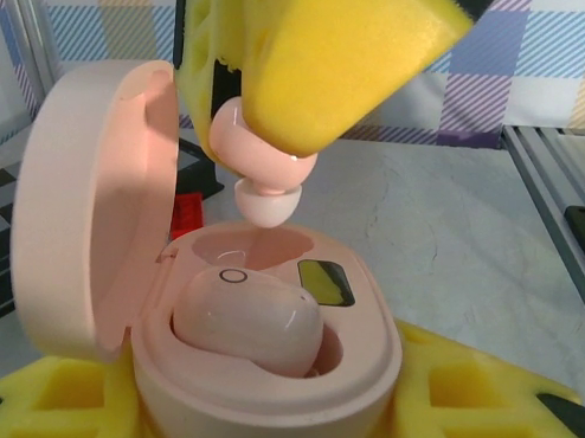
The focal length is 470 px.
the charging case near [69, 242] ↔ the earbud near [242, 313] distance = 2.4 cm
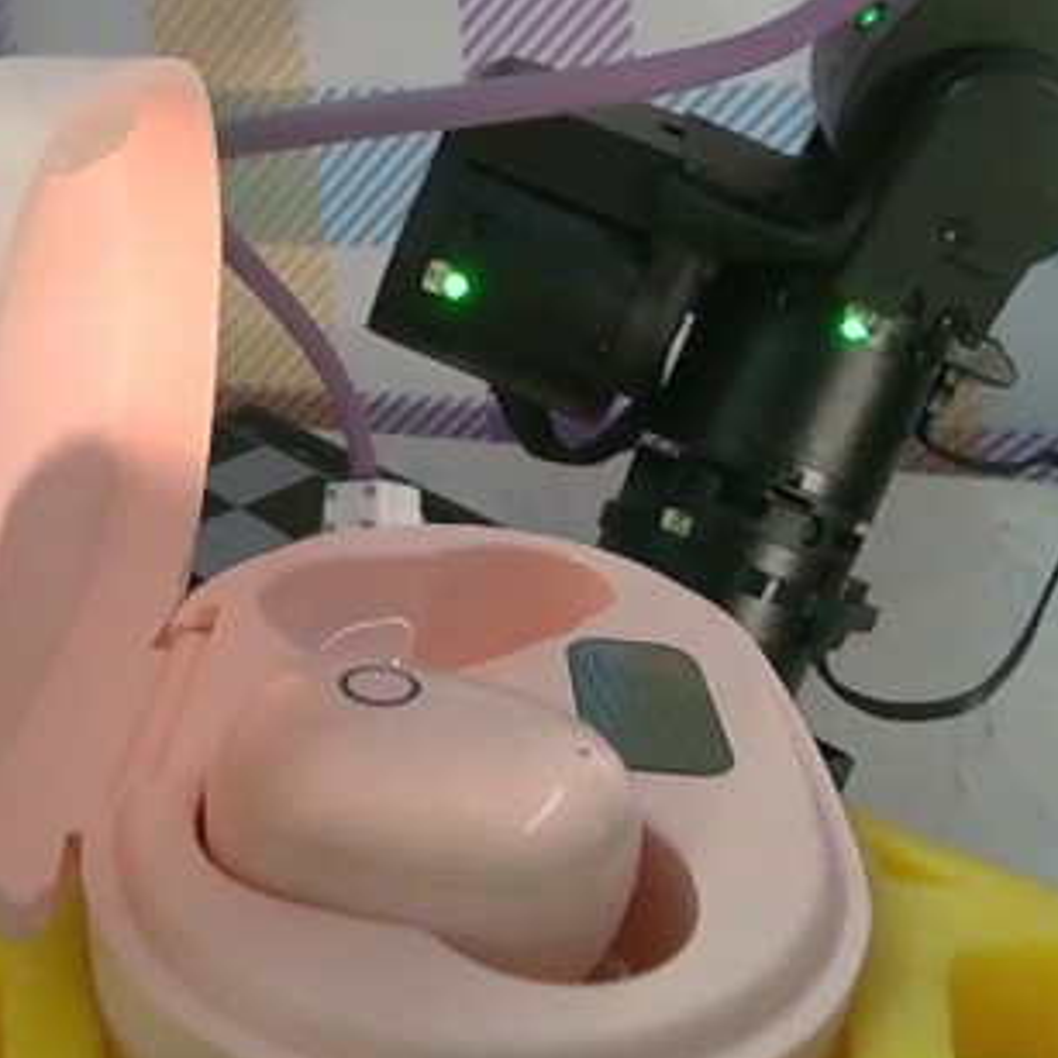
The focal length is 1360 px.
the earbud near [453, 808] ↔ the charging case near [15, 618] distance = 3.1 cm
